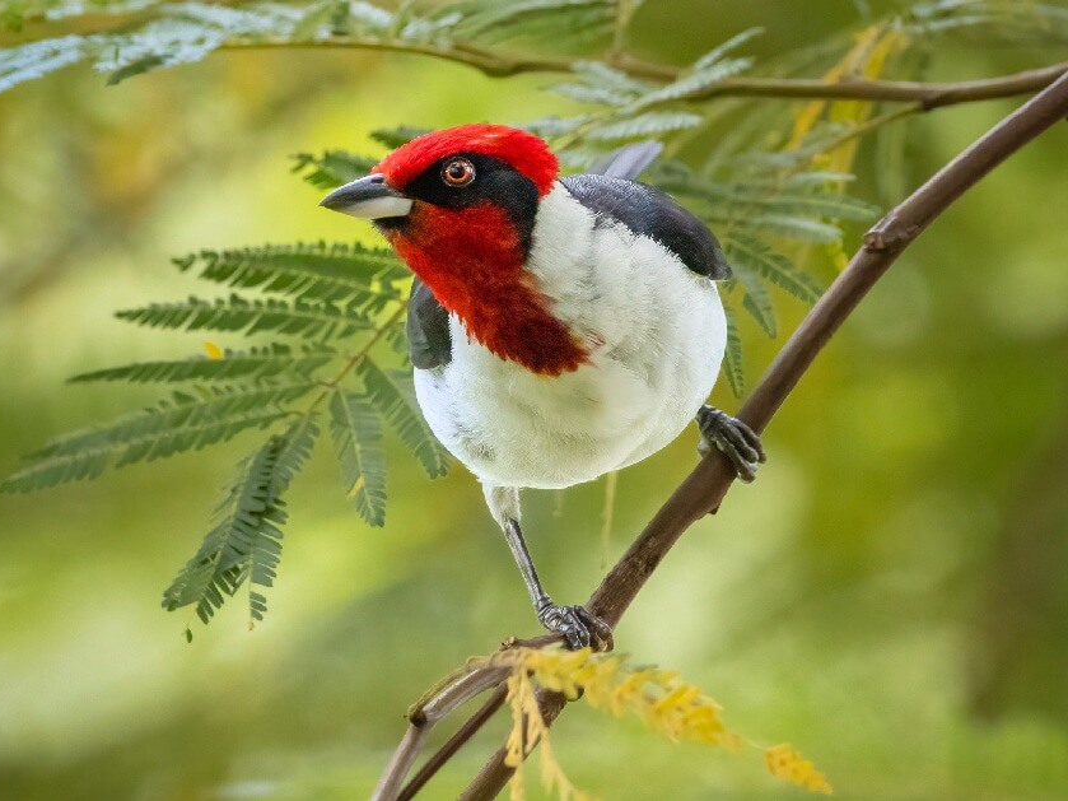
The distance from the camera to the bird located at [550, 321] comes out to fifteen inches.
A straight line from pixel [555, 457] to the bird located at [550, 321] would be one inch long.
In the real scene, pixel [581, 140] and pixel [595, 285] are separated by two inches, point to point.
